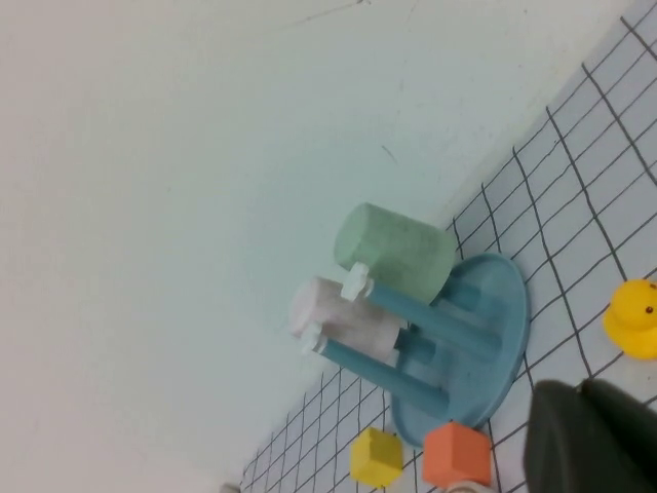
Now determine: the mint green cup or the rubber duck, which is farther from the camera? Return JSON.
Answer: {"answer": "mint green cup"}
Report the longest visible dimension of the mint green cup. Give it in cm. Return JSON.
Answer: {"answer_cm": 8.1}
width of the mint green cup (cm)? Return JSON.
Answer: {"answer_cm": 5.1}
